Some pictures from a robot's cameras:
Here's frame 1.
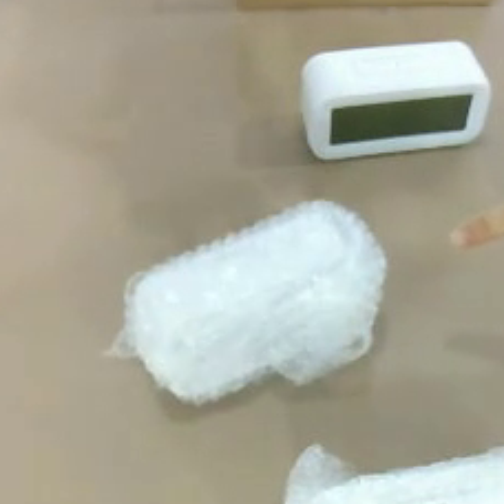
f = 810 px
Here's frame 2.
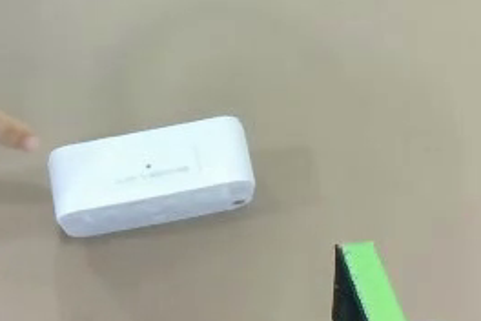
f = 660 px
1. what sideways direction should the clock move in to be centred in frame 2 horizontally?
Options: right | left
right
